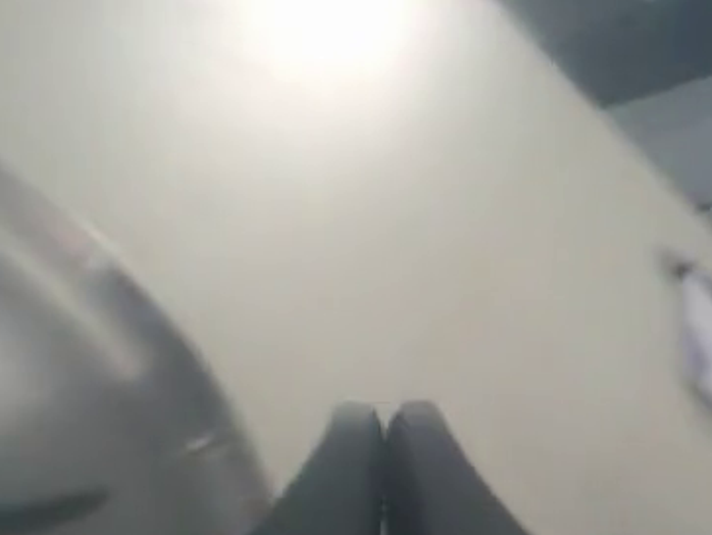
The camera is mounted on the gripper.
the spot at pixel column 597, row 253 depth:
56.7 cm
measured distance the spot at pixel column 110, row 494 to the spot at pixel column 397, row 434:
19.1 cm
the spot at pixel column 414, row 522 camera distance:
8.5 cm
